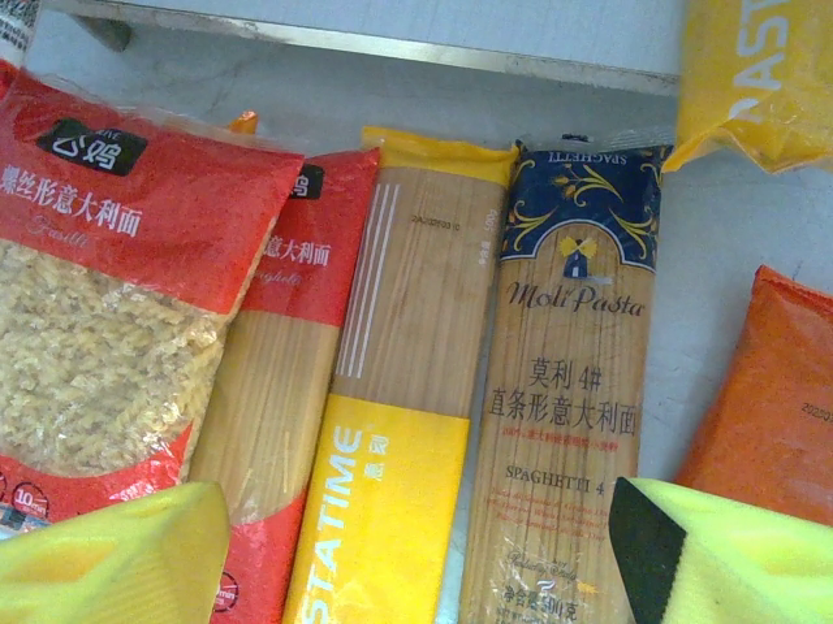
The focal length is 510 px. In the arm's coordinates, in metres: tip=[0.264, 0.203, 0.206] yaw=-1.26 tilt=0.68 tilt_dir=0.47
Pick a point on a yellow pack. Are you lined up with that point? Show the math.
Yellow pack: at (755, 78)
Where the gripper would land if lowered straight down: (462, 451)
Error right in the image ≈ 0.117 m
Error up in the image ≈ 0.138 m
Image right, in the arm's axes = (cos(yaw), sin(yaw)) = (cos(-1.26), sin(-1.26)) = (0.306, -0.952)
Image up, in the arm's axes = (-sin(yaw), cos(yaw)) = (0.952, 0.306)
Move = error right · image right + error up · image up = 0.117 · (0.306, -0.952) + 0.138 · (0.952, 0.306) = (0.167, -0.069) m
New position = tip + move = (0.264, 0.203) + (0.167, -0.069) = (0.431, 0.134) m
Distance to move = √(0.167² + (-0.069)²) = 0.181 m
Lined up (within 0.02 m)? 0.181 ≥ 0.02, so no
